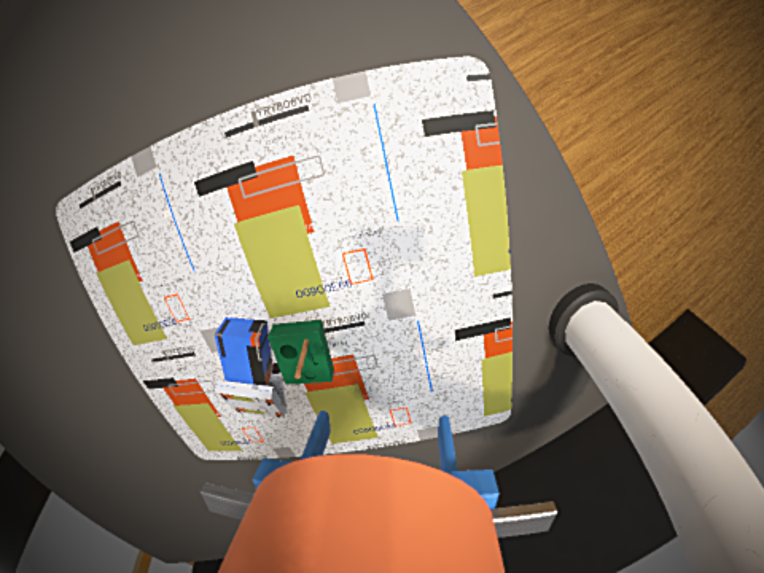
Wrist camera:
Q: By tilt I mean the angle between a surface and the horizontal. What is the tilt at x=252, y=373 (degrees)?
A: 0
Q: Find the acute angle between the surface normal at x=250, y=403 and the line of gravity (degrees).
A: 26
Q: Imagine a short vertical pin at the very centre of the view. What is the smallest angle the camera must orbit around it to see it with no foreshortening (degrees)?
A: 63
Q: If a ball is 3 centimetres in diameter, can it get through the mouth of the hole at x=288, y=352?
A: no
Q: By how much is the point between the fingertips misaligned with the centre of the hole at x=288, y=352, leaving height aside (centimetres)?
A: 12
